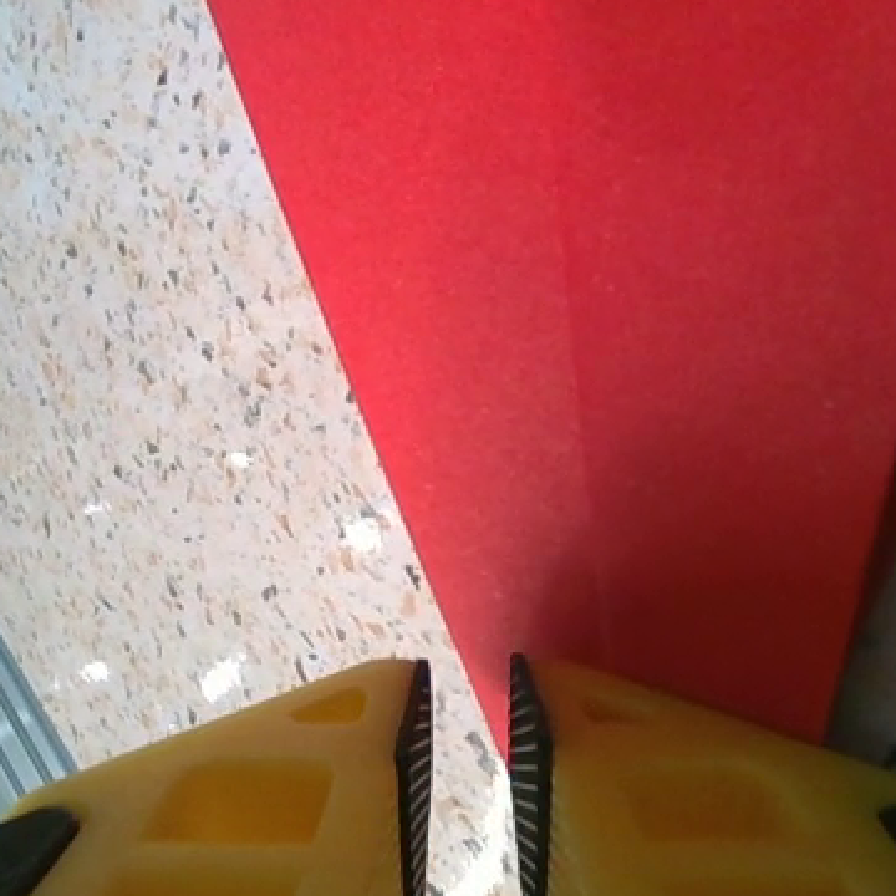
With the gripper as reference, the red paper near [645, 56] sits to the right.
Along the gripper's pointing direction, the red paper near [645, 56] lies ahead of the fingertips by 0.3 in.
